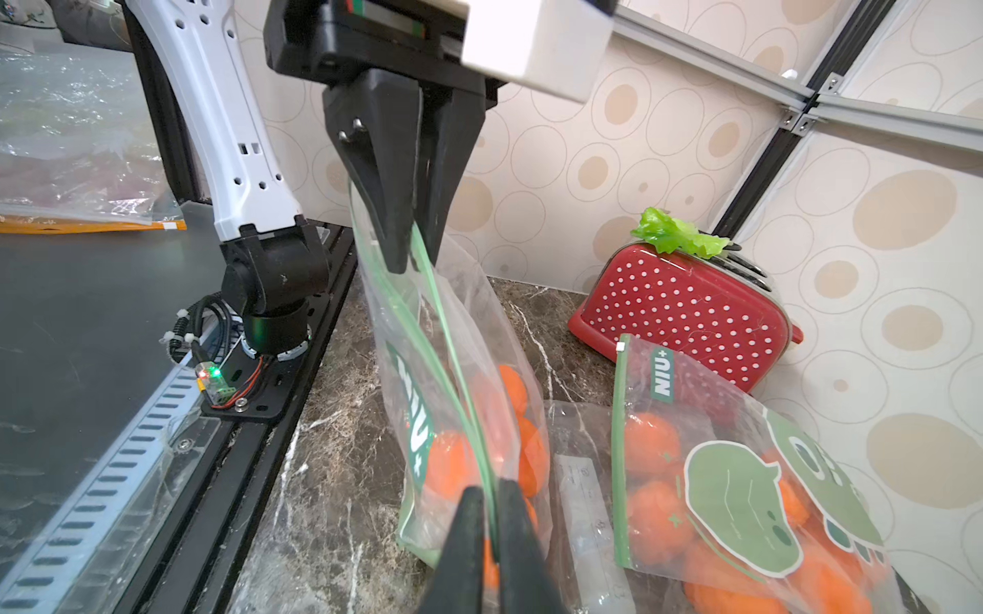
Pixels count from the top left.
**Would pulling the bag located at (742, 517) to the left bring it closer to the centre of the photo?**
yes

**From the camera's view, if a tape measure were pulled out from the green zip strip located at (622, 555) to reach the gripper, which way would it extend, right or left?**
left

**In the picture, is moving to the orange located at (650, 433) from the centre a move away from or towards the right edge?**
towards

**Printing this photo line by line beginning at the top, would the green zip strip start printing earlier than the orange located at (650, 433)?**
no

